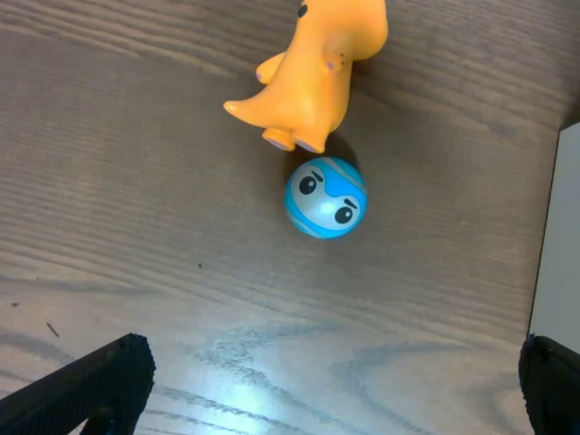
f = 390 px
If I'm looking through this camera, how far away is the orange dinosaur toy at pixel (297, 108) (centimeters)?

26.5 cm

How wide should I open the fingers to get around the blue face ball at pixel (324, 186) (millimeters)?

54 mm

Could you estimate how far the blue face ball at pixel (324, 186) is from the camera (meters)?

0.257 m

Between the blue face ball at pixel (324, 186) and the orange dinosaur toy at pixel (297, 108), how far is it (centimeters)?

5.7 cm

